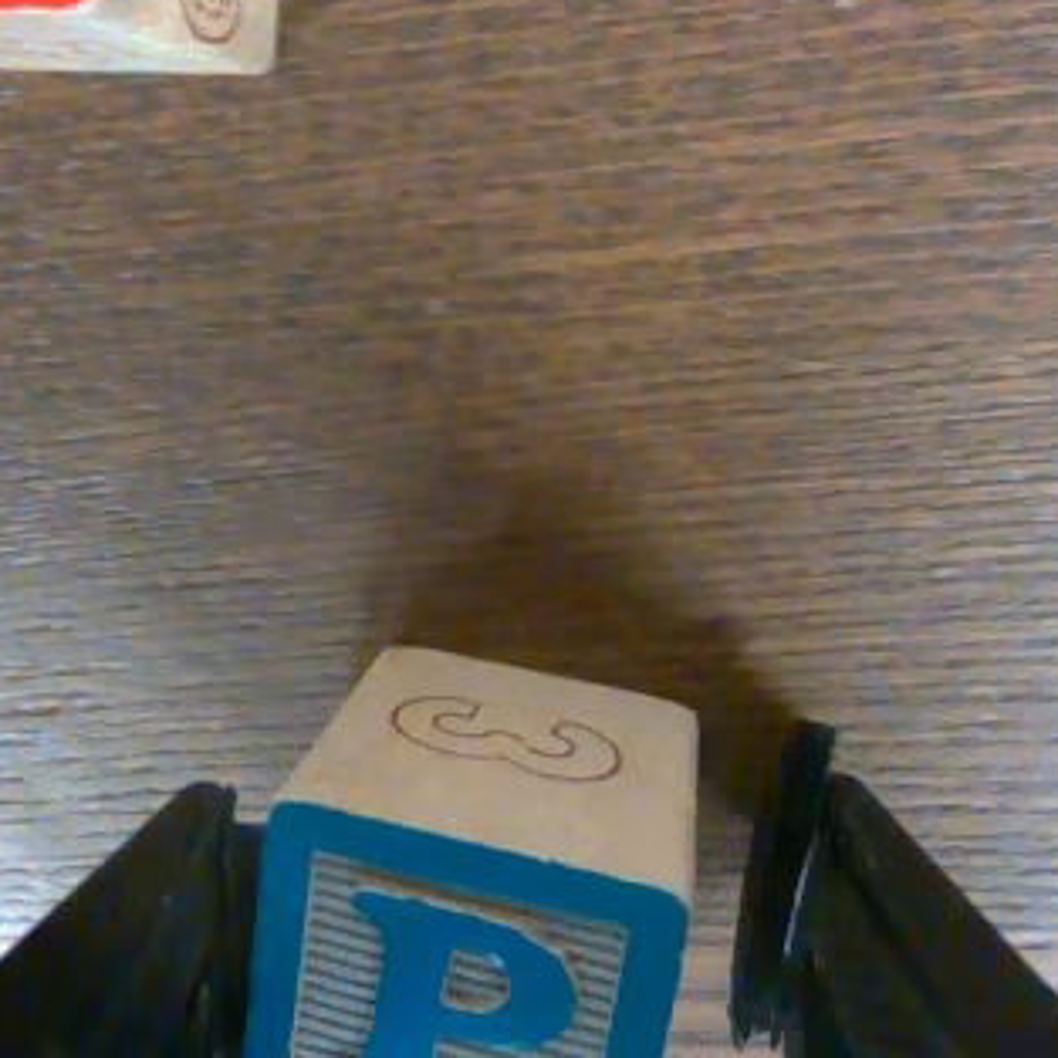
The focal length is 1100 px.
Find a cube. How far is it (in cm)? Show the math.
Location: (481, 819)
Edge pixels: (264, 848), (692, 878)
Apparent span = √((692 - 264)² + (878 - 848)²) = 429 px
Real span ≈ 2.8 cm
Depth = focal length · real span / apparent span = 1100 · 2.8 / 429 = 7.2 cm
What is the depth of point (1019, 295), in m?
0.089
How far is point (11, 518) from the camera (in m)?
0.114
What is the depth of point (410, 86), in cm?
9.6
